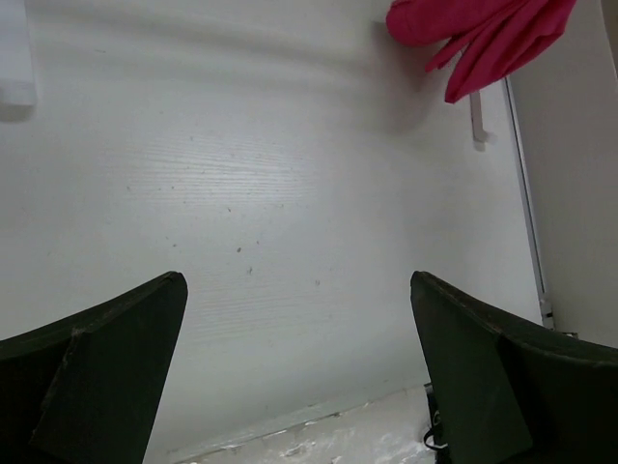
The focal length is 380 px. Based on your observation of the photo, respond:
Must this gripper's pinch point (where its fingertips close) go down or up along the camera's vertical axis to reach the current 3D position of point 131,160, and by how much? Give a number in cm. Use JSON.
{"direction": "up", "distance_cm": 9.5}

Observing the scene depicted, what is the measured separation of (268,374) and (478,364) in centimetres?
36.7

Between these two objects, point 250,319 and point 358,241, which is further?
point 358,241

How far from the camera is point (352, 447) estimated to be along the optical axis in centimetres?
46.1

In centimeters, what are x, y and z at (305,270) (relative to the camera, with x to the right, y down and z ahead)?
(-0.8, 4.0, 46.7)

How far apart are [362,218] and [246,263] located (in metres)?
0.180

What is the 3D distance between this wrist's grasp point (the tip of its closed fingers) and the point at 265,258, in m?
0.298

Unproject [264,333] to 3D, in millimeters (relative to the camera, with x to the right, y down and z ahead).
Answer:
(-54, 110, 429)

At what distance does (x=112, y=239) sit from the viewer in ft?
1.205

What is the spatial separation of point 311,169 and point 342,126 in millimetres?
88

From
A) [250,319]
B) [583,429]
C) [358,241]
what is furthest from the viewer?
[358,241]

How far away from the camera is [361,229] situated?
52.0 cm

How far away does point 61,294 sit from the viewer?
13.38 inches

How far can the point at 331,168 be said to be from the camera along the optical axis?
1.672 feet

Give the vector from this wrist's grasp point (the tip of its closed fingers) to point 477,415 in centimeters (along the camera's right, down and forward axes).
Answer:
(4.7, 2.8, -5.7)

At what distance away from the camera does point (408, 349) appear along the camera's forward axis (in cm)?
53.0

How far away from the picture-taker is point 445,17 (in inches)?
20.27

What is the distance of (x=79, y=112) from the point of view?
1.211ft

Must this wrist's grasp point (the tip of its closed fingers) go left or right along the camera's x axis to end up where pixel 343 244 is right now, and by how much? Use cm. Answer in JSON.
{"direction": "right", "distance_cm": 4.8}

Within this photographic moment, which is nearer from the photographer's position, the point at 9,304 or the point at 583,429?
the point at 583,429

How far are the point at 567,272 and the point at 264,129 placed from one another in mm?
648

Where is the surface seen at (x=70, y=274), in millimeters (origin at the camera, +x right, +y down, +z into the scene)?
(-223, 34, 346)

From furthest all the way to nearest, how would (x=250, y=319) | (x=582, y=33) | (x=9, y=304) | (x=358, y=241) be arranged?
(x=582, y=33) > (x=358, y=241) > (x=250, y=319) > (x=9, y=304)

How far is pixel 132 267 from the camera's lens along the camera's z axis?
372 millimetres

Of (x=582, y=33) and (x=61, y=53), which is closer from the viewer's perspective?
(x=61, y=53)

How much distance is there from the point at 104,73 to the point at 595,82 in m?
0.800

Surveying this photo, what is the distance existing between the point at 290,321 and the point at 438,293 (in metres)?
0.345
